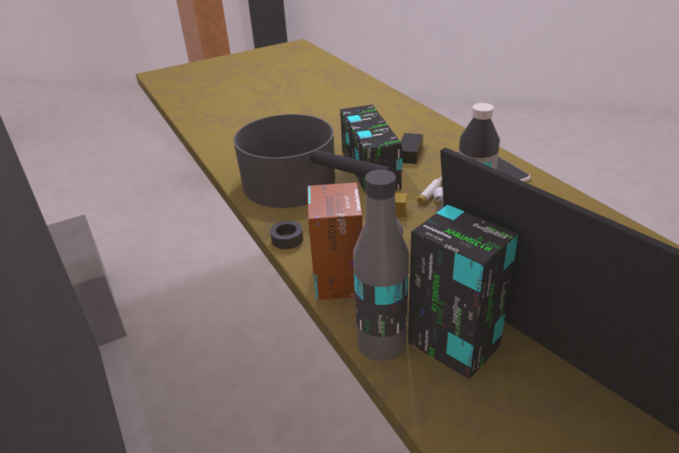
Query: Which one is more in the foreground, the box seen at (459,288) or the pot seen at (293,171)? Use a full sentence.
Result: In the depth comparison of the box seen at (459,288) and the pot seen at (293,171), the closer one is the box.
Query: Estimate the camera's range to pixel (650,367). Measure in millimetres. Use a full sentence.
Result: Pixel (650,367) sits 544 mm from the camera.
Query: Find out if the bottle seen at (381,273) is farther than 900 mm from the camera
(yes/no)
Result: No.
